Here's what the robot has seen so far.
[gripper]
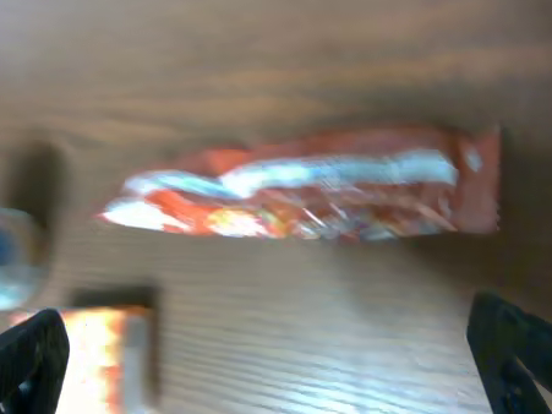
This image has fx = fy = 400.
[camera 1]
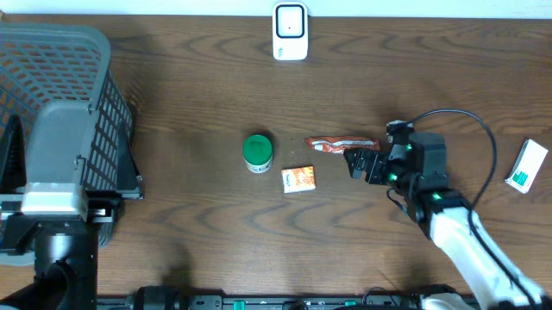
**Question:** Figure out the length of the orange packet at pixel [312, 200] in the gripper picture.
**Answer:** around 19.7 centimeters

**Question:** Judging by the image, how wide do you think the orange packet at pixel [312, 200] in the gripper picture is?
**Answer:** About 4.8 centimeters, judging by the image.

